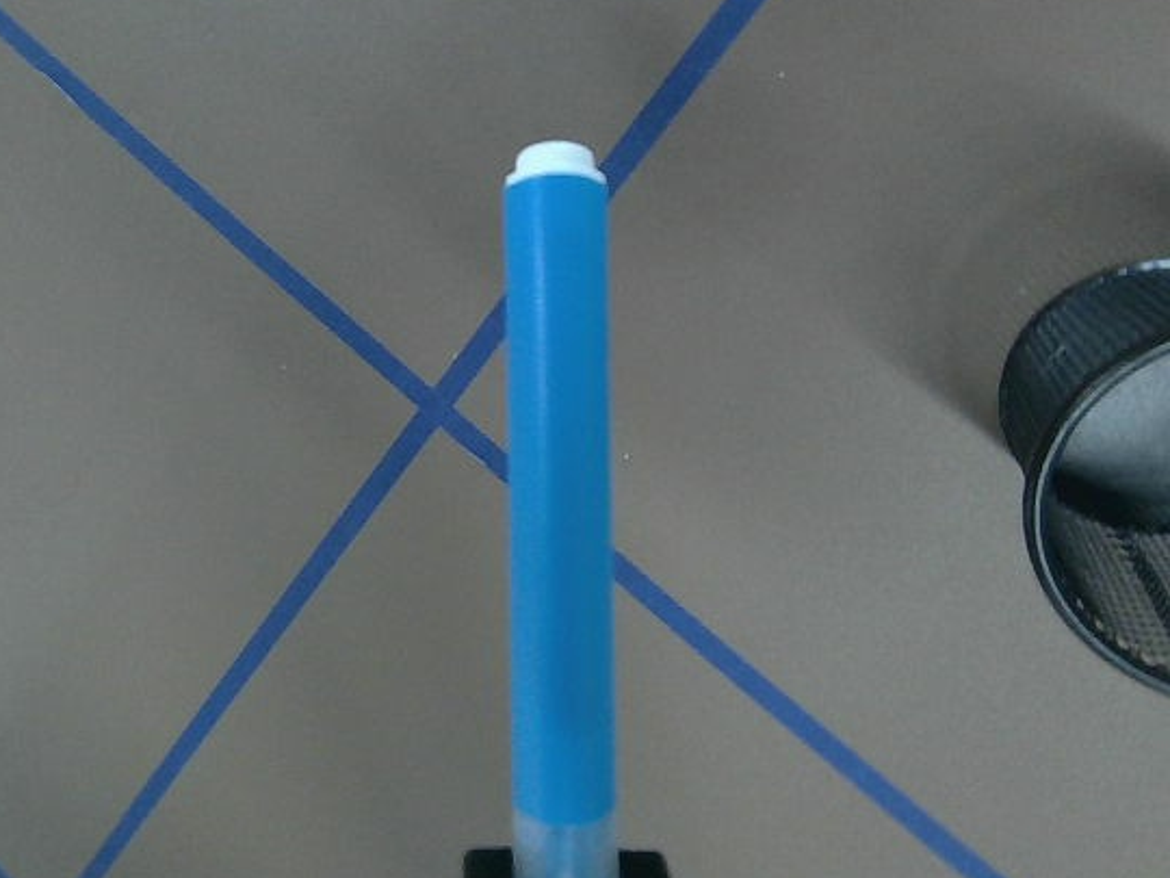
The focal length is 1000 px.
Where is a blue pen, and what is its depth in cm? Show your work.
Position in the image: (555, 187)
Edges: (511, 514), (609, 513)
Apparent size = sqrt((609 - 511)**2 + (514 - 513)**2) = 98 px
True size ~ 1.4 cm
Distance from the camera = focal length * true size / apparent size = 1000 * 1.4 / 98 = 14.3 cm
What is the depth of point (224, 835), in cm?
47.5
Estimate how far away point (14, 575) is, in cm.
49.0
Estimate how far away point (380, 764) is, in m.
0.430
